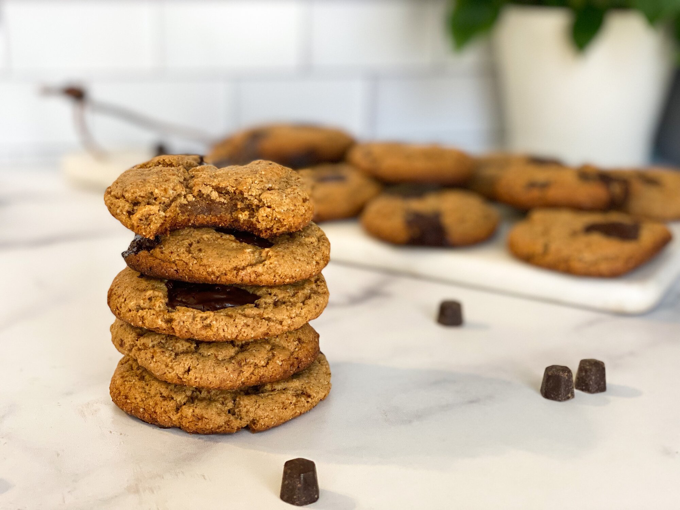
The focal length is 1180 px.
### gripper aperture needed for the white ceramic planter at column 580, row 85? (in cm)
11.9 cm

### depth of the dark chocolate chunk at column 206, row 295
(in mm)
413 mm

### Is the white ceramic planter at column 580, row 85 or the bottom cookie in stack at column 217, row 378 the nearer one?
the bottom cookie in stack

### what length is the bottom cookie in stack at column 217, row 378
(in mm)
78 mm

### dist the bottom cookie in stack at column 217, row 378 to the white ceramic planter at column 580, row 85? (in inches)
18.8 in

